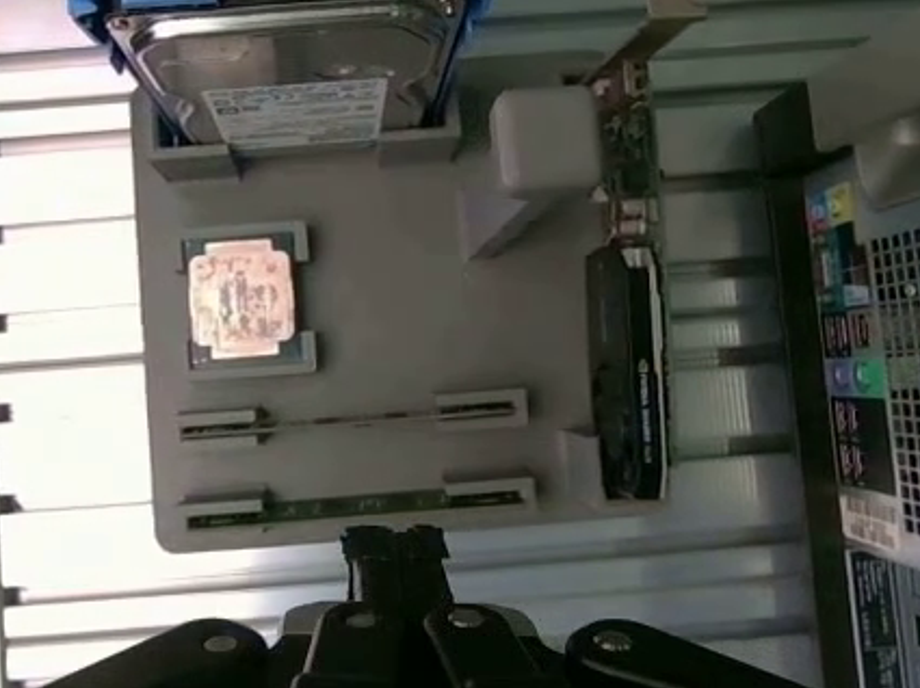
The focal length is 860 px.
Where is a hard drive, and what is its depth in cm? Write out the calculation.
Location: (276, 46)
Opposite edges: (109, 46), (467, 29)
Size in the image = √((467 - 109)² + (46 - 29)²) = 358 px
Real size ≈ 10.6 cm
Depth = focal length × real size / size in the image = 860 × 10.6 / 358 = 25.5 cm
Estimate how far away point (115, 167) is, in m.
0.381
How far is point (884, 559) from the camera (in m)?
0.328
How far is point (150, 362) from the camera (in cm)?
36.7
